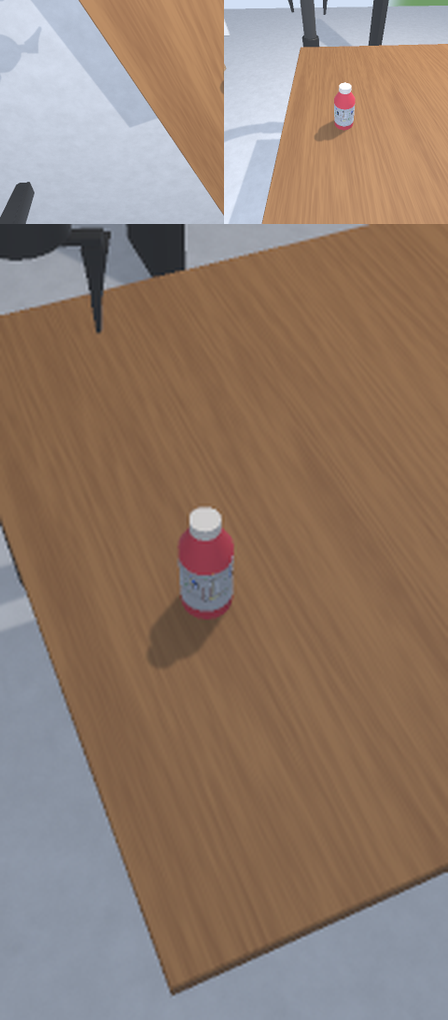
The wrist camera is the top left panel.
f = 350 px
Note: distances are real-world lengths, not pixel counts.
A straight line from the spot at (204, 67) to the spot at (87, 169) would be 137 cm long.
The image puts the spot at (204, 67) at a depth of 39 cm.
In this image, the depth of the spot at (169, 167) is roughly 167 cm.
